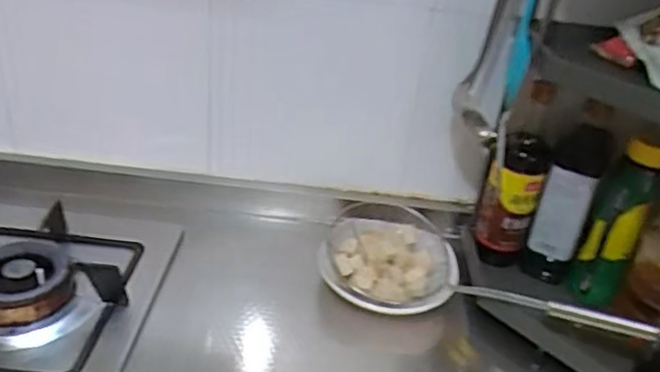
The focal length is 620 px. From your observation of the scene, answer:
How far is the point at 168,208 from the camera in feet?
3.278

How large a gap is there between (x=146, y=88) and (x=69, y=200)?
0.724 feet

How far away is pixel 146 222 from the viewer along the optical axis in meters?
0.930

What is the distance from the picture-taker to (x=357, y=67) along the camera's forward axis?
44.39 inches

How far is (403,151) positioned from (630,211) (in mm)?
656

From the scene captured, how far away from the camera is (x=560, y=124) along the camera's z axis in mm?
804

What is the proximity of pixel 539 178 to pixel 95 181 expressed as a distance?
0.671 metres

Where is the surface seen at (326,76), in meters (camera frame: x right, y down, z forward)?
(-0.006, -0.204, 1.145)

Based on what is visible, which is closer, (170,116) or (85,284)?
(85,284)

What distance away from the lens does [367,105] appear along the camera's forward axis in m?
1.238

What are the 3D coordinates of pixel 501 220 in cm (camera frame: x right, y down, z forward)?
(24.3, 4.9, 86.5)

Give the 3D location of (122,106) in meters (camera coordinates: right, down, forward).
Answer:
(-0.358, -0.137, 1.070)

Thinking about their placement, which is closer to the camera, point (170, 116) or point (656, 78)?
point (656, 78)

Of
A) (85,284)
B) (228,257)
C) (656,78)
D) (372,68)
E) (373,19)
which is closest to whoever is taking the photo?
(656,78)

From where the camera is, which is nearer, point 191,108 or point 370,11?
point 370,11

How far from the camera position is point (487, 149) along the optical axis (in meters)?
0.845

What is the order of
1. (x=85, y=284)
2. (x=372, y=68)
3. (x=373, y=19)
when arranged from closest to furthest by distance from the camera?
1. (x=85, y=284)
2. (x=373, y=19)
3. (x=372, y=68)

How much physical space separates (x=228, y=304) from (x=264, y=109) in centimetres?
46.6

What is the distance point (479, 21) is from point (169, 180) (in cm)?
59.1

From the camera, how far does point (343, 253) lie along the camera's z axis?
2.741 ft

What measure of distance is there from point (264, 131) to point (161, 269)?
45.4cm

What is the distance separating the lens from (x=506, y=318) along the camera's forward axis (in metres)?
0.817

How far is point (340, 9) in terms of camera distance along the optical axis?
37.38 inches
